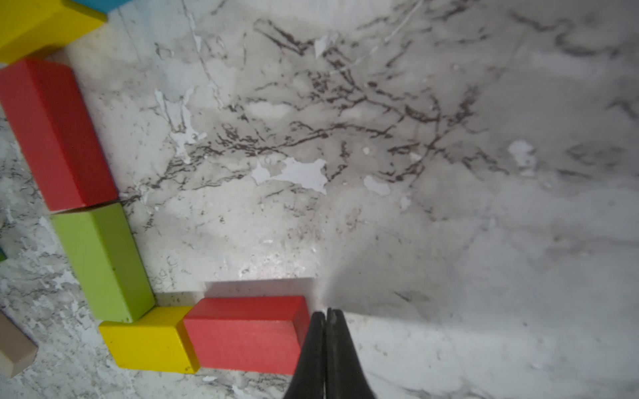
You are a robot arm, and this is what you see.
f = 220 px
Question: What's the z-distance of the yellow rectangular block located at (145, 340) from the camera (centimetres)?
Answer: 12.2

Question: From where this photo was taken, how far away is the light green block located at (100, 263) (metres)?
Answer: 0.113

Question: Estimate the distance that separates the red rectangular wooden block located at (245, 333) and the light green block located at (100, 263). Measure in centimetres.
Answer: 8.3

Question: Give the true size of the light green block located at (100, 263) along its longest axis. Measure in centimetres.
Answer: 6.0

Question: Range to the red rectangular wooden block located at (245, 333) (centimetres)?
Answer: 10.4

